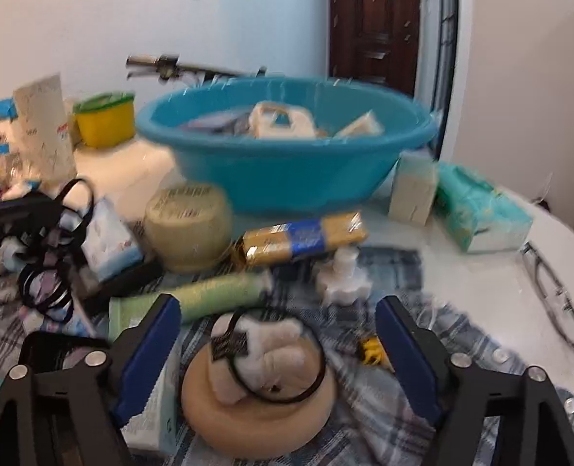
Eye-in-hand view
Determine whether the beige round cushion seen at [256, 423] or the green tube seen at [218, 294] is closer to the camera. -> The beige round cushion.
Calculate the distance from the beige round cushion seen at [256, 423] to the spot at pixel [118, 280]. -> 13.9 cm.
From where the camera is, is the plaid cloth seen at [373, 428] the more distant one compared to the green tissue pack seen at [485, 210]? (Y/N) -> N.
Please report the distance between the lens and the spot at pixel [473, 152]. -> 122.9 cm.
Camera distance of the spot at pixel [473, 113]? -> 112.2 cm.
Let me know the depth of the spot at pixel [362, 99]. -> 40.6 cm.
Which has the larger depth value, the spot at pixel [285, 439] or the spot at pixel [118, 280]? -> The spot at pixel [118, 280].
